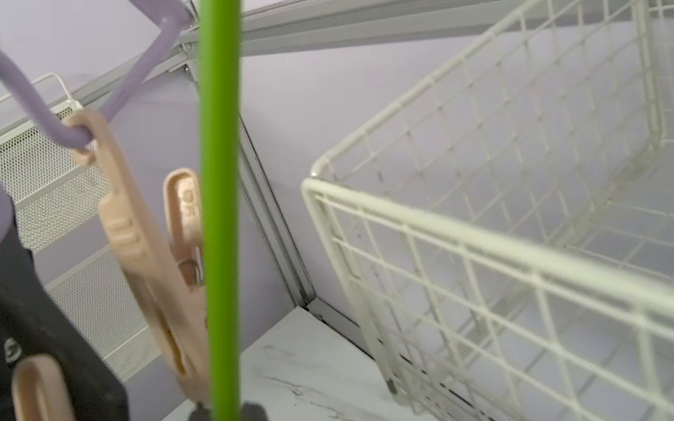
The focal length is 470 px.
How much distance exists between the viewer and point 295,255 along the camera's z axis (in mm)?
711

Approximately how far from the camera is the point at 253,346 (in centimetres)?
67.8

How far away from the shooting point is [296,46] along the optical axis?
1.388 ft

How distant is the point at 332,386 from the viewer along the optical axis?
59.1 cm

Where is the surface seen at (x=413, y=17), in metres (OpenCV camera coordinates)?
(0.041, -0.105, 0.285)

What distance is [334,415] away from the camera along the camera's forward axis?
1.829 ft

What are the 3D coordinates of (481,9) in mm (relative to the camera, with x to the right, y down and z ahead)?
(68, -93, 250)

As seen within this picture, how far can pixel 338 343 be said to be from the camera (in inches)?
25.19

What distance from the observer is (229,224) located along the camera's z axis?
6.1 centimetres

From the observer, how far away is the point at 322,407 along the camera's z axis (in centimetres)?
56.8

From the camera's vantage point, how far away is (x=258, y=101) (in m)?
0.550

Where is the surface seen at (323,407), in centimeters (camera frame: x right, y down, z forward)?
(-2.2, 20.5, 56.7)
